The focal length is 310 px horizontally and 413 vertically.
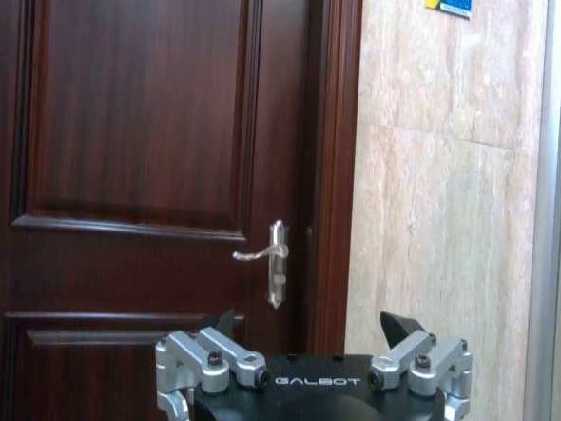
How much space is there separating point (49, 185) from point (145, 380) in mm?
329

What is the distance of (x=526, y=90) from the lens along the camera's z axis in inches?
27.51

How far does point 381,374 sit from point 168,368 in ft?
0.328

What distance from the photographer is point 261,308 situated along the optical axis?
661 millimetres

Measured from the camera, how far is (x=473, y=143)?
667 millimetres

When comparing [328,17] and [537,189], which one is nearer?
[328,17]

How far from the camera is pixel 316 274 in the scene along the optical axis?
0.588 metres

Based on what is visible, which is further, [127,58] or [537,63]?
[537,63]

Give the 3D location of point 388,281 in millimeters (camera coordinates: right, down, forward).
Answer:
(222, 108, 620)

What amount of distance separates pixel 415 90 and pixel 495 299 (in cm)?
39.9

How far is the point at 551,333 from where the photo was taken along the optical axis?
655mm

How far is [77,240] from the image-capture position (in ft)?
1.939

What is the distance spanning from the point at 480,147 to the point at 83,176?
0.826m

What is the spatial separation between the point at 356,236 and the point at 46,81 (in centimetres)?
62.3

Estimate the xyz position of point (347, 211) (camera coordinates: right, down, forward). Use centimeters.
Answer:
(12.9, 0.1, 58.3)

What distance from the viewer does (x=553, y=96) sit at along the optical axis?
0.687m

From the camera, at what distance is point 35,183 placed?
0.585 metres

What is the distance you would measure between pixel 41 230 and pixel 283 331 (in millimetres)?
483

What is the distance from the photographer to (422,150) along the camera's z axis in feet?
2.101

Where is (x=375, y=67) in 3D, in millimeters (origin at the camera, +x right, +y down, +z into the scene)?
(194, -219, 622)

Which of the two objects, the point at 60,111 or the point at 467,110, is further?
the point at 467,110
